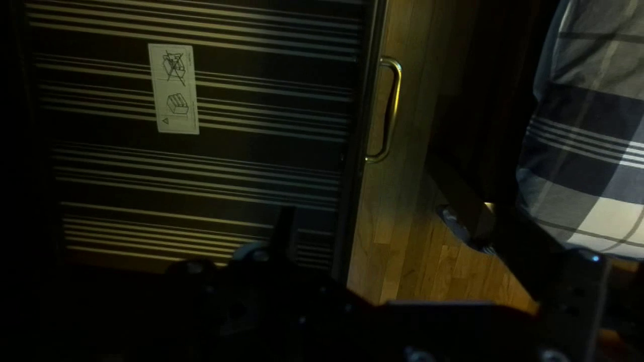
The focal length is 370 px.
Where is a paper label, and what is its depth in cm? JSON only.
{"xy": [173, 90], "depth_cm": 41.2}
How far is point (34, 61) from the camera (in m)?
0.409
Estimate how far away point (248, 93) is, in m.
0.409
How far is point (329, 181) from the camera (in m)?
0.441
